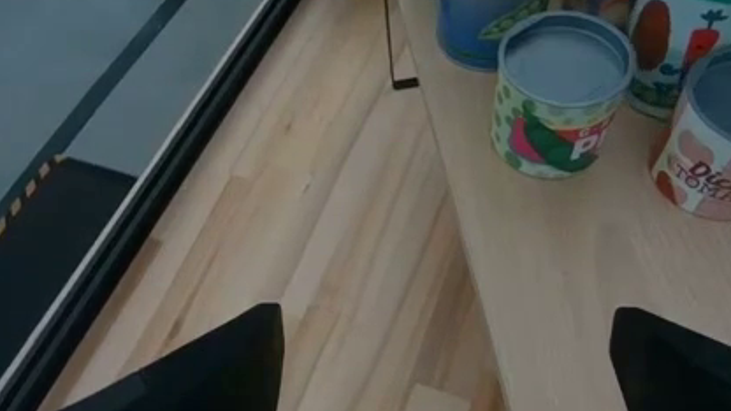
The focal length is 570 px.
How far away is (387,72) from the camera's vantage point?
567 mm

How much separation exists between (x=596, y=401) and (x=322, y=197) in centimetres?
30.6

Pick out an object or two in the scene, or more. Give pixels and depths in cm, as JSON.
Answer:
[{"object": "shelf", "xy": [580, 287], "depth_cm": 26.5}]

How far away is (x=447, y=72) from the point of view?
35.1 centimetres

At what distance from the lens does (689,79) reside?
25.4 cm

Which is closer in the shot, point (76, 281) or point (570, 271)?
point (570, 271)

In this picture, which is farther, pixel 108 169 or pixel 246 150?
pixel 108 169

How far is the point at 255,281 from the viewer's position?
1.497ft

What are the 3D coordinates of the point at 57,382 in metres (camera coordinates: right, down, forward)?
(-0.228, 0.131, 0.430)

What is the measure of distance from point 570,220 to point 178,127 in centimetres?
38.0

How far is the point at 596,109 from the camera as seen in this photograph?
0.846 ft

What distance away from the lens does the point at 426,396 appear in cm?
38.9

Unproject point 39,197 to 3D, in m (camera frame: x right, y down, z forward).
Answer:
(-0.923, -0.020, 1.684)

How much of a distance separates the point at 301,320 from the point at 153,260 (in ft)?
0.457

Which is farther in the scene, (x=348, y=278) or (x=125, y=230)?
(x=125, y=230)

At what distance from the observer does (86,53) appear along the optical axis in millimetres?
2052

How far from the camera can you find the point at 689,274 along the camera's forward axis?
0.262 meters

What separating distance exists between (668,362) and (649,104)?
0.262m
